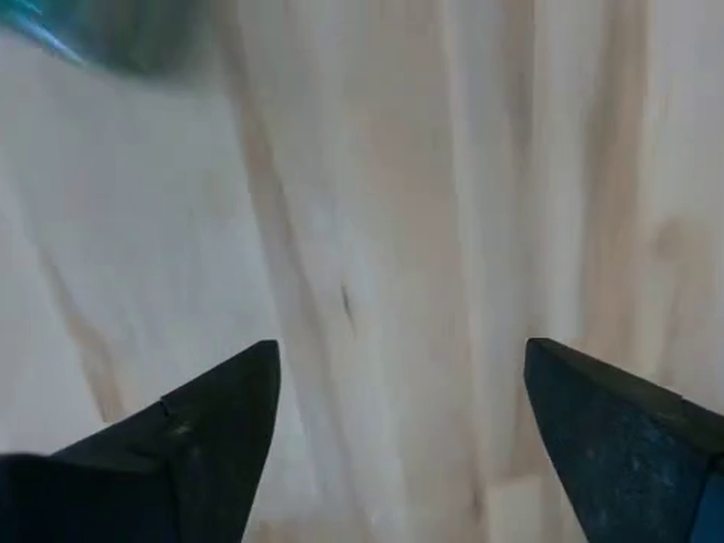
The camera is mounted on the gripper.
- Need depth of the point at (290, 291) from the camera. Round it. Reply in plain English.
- Estimated at 22 cm.
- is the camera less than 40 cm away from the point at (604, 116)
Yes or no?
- yes
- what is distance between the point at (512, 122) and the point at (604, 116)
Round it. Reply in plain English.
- My estimate is 4 cm.
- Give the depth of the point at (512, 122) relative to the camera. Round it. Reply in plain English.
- 21 cm or so.
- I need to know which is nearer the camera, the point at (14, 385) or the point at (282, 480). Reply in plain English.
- The point at (14, 385) is closer.
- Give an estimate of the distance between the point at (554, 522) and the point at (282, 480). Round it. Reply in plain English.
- It comes to 16 cm.
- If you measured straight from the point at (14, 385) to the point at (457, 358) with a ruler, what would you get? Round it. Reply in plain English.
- Close to 20 cm.
